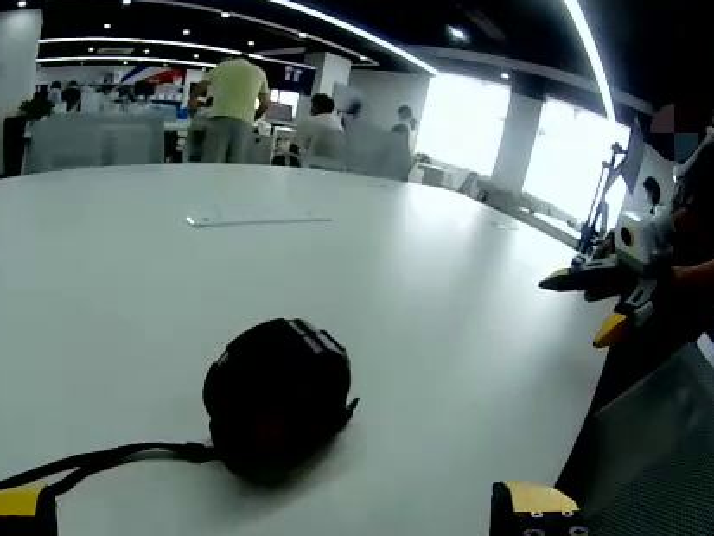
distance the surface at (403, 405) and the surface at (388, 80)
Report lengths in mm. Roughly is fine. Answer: 7229
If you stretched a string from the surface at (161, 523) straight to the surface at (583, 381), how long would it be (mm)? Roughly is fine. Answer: 496
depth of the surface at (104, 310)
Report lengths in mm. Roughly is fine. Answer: 283
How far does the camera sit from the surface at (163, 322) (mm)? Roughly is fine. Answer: 295
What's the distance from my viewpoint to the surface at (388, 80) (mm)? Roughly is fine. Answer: 6436
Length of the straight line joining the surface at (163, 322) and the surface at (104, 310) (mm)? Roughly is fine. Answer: 63
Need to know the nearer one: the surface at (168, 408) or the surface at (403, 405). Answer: surface at (168, 408)
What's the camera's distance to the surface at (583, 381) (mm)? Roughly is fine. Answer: 412
